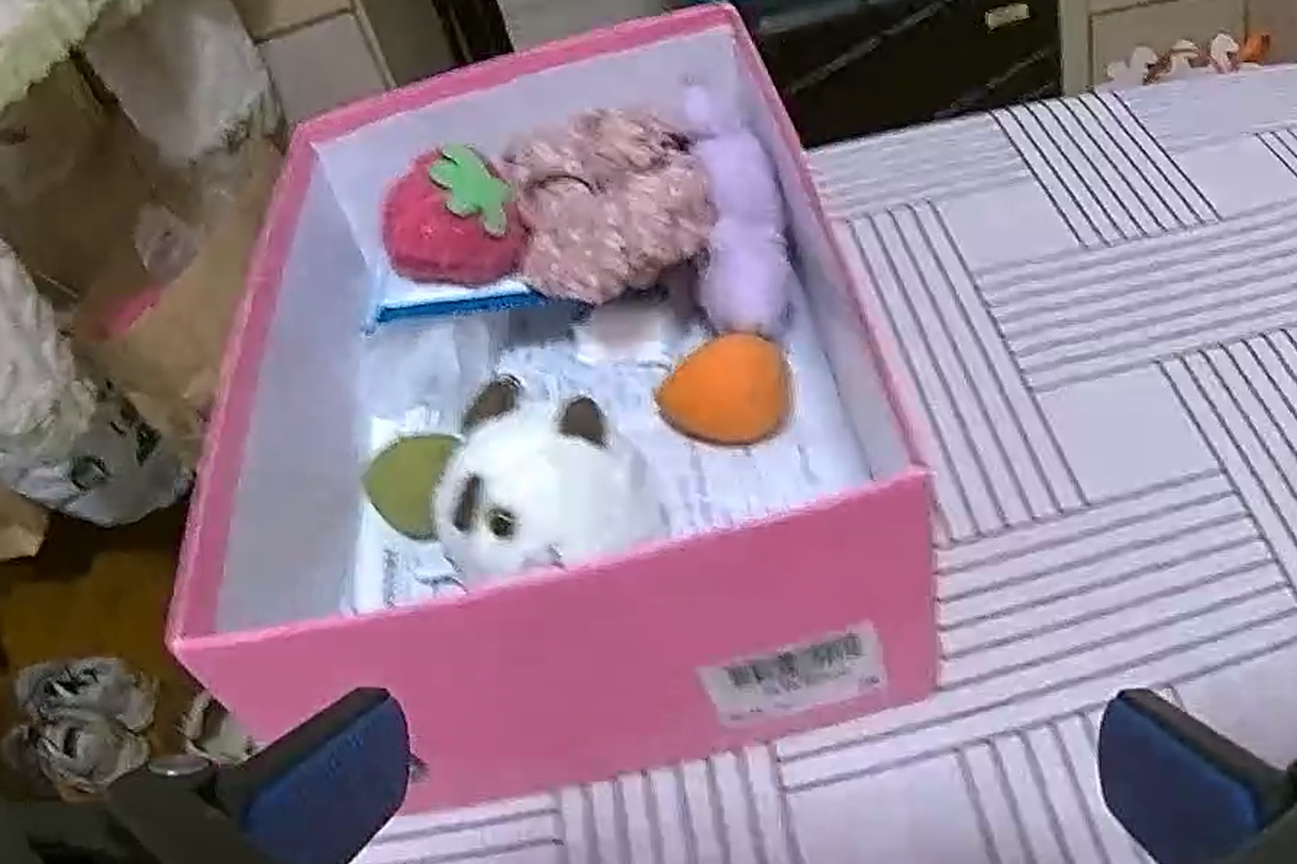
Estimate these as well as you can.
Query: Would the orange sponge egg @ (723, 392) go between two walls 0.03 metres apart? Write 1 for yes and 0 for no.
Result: 0
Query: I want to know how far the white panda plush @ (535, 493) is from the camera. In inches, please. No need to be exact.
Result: 13 inches
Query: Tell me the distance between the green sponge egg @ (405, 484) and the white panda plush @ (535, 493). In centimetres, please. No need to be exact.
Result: 10 centimetres
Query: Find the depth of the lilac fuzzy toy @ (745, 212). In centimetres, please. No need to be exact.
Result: 42 centimetres
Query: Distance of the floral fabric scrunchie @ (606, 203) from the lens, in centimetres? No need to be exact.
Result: 41 centimetres
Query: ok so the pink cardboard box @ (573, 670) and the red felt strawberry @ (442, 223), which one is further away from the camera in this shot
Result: the red felt strawberry
